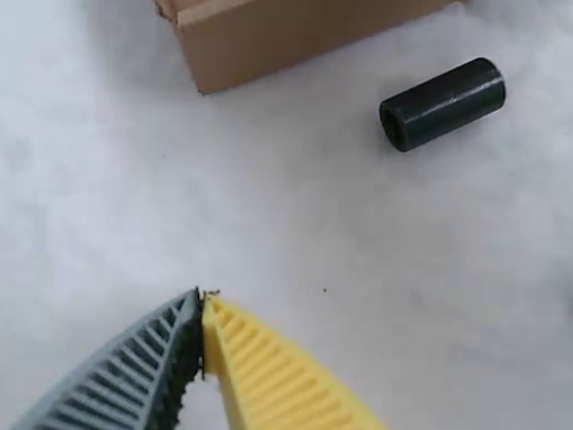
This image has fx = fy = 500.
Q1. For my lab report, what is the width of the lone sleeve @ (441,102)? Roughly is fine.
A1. Around 2 cm

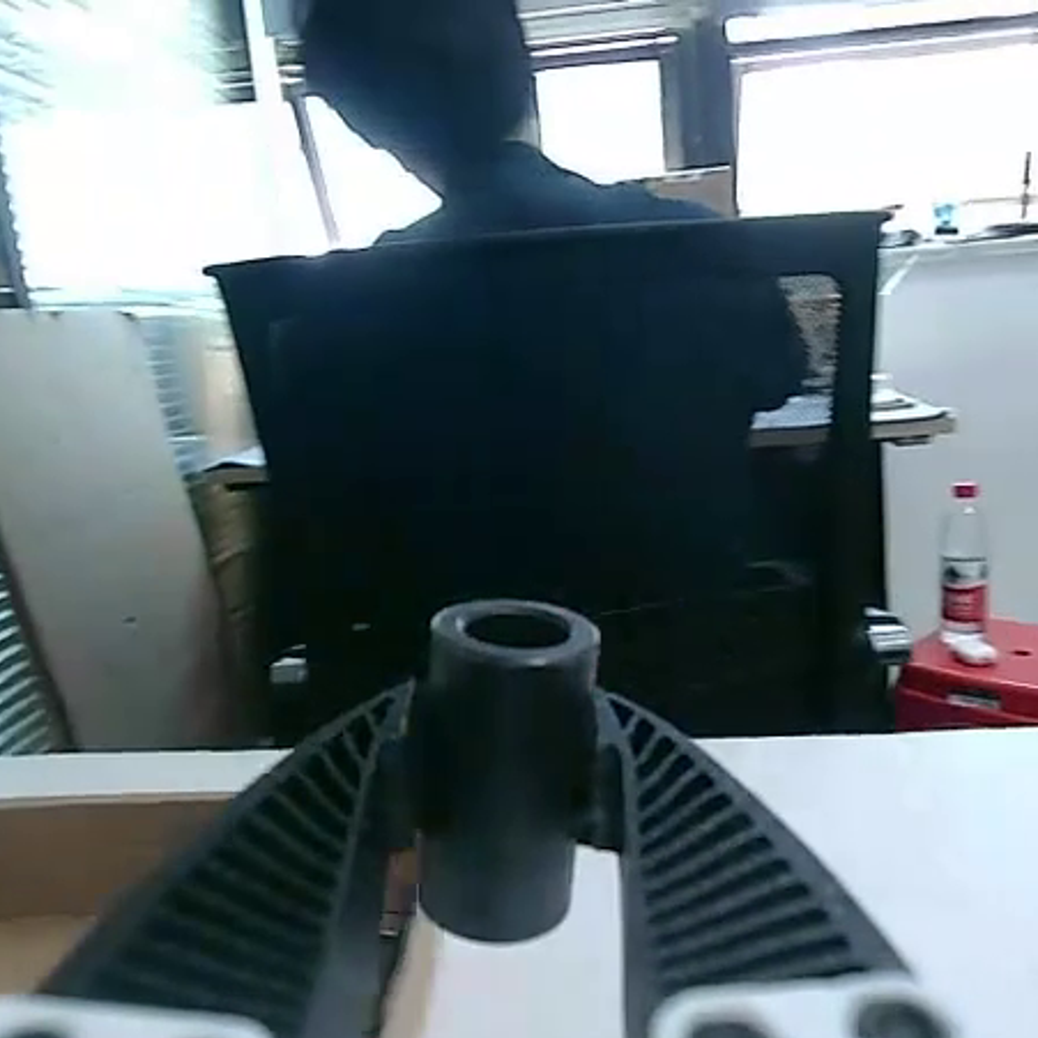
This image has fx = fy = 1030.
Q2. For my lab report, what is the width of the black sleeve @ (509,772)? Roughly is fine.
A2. Around 2 cm

